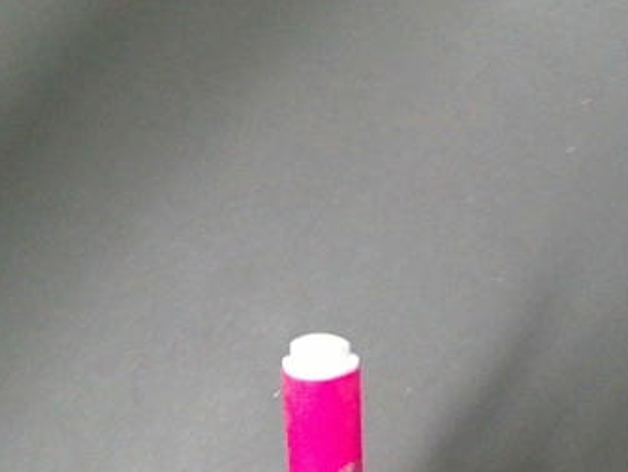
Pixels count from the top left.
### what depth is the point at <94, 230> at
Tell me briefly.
39.5 cm, roughly.

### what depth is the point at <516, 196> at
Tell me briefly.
37.7 cm, roughly.

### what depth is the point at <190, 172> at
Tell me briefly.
39.7 cm, roughly.

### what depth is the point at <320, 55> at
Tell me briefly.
40.6 cm, roughly.

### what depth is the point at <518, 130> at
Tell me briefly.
38.5 cm, roughly.

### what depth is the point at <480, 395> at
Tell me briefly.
35.5 cm, roughly.

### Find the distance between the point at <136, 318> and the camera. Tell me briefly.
Around 38.1 cm.

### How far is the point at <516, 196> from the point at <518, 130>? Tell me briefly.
3.6 cm or so.

